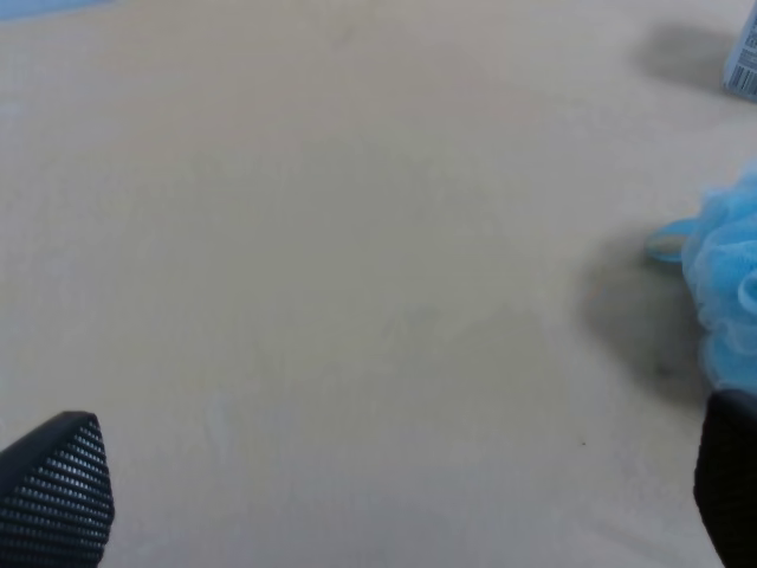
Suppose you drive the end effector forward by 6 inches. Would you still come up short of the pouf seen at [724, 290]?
Yes.
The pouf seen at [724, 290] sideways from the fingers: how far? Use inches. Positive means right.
+6.6
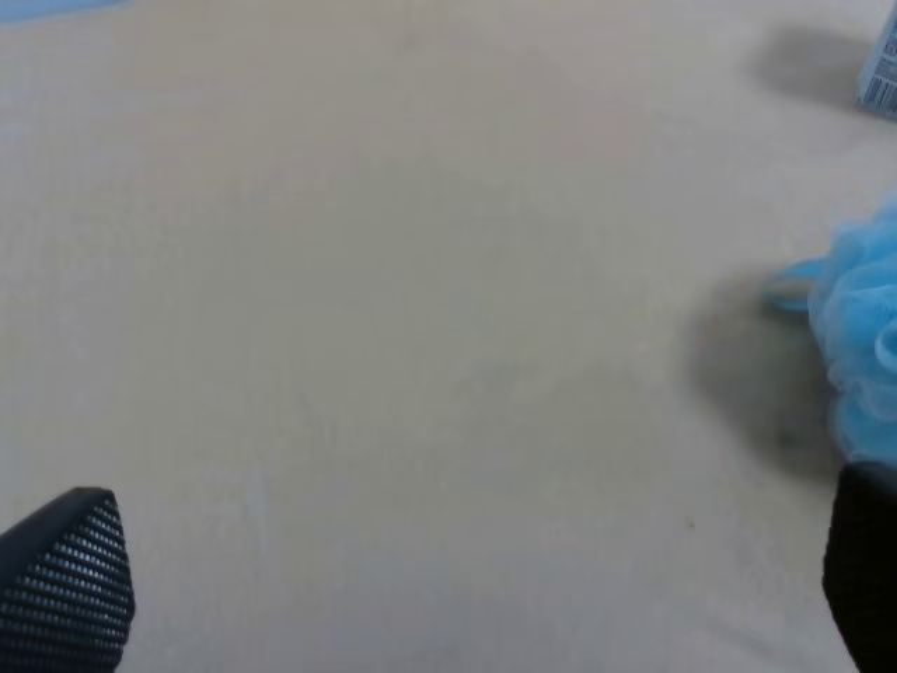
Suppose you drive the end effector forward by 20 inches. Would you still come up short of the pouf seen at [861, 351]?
No.
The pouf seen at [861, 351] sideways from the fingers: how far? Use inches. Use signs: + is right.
+6.6
